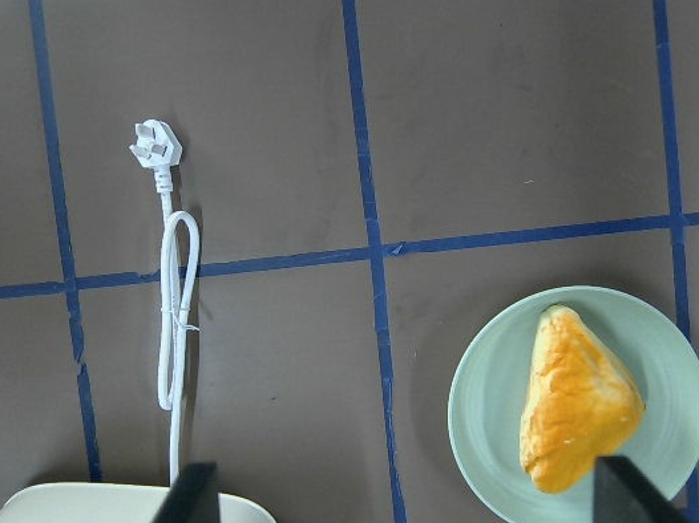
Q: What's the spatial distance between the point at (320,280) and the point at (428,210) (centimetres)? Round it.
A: 10cm
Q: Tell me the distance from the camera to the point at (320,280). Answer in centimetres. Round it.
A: 49cm
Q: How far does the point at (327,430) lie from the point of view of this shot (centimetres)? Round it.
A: 50cm
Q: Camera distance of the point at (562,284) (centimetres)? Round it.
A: 48cm
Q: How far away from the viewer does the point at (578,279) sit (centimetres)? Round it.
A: 48cm
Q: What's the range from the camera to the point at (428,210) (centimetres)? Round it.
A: 48cm
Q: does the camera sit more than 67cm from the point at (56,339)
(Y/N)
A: N
